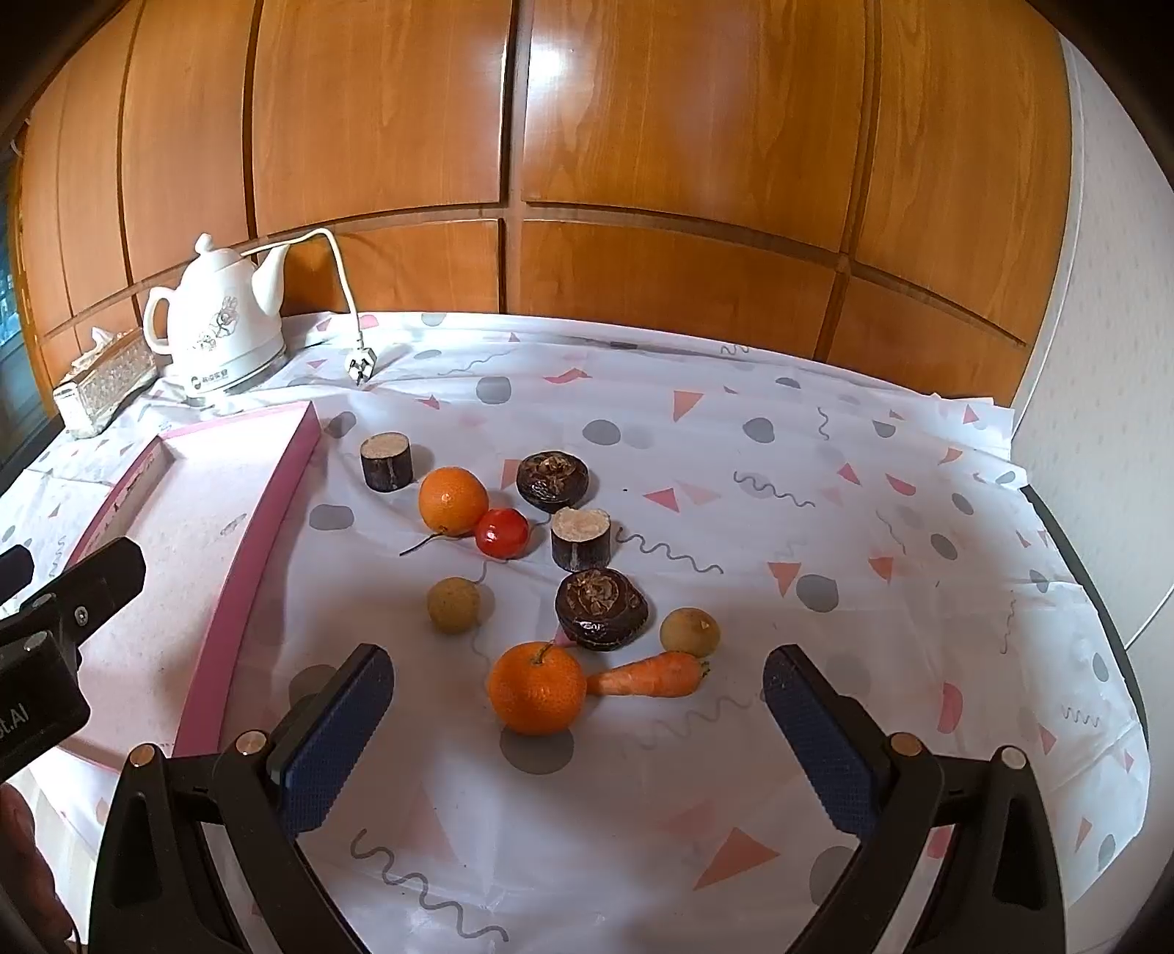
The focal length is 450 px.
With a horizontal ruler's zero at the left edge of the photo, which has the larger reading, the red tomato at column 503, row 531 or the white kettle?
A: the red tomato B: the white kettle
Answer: A
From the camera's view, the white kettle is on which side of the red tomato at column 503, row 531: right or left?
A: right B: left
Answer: B
